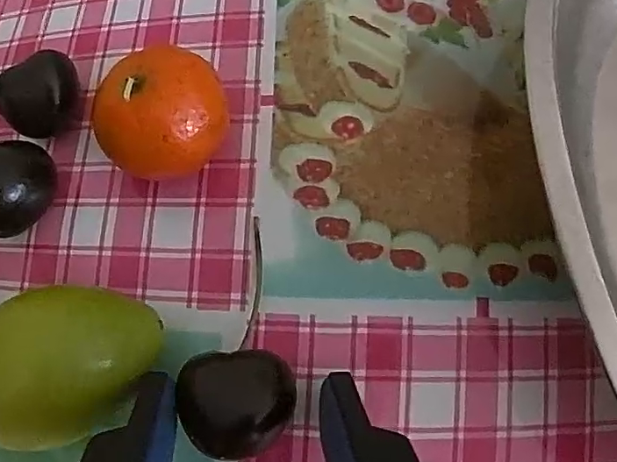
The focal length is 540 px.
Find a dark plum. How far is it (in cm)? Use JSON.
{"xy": [235, 403], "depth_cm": 11.1}
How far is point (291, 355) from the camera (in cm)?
13.1
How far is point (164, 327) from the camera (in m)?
0.138
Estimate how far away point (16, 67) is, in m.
0.143
